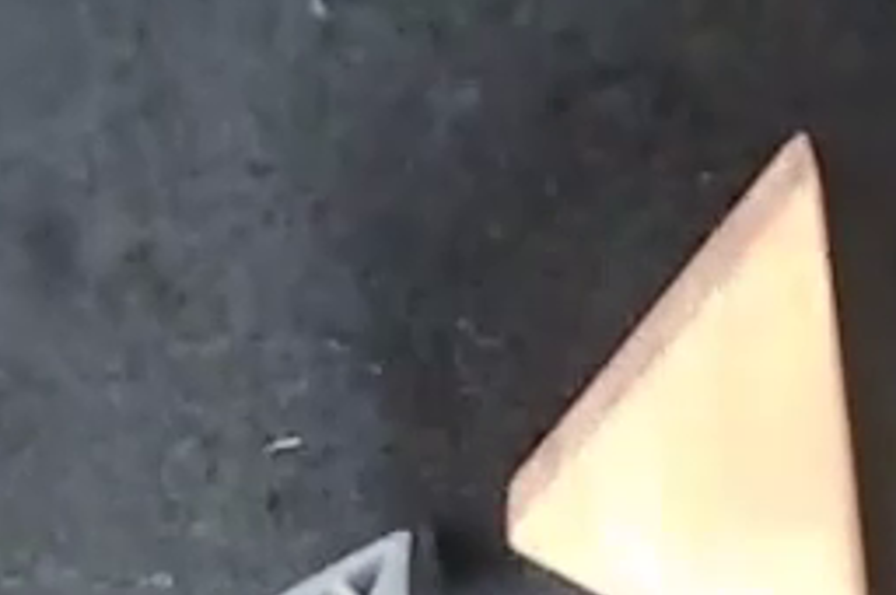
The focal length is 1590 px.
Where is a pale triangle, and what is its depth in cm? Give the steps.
Location: (726, 449)
Edge pixels: (517, 475), (847, 438)
Size in the image = √((847 − 517)² + (475 − 438)²) = 332 px
True size ≈ 2.3 cm
Depth = focal length × true size ÷ size in the image = 1590 × 2.3 ÷ 332 = 11.0 cm
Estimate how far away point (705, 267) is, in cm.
10.6
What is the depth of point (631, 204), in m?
0.105
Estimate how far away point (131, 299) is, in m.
0.108
